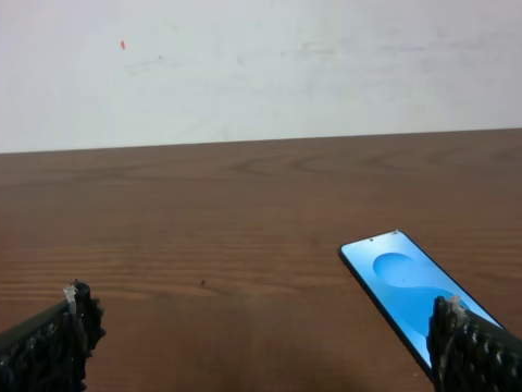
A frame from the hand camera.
Tell me the sideways offset of the phone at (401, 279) relative to the end effector. I need it in centimetres. Digits only. Positive means right.
Answer: +12.2
how far ahead along the gripper direction is the phone
I need it in centimetres. Digits only.
Answer: 18.1
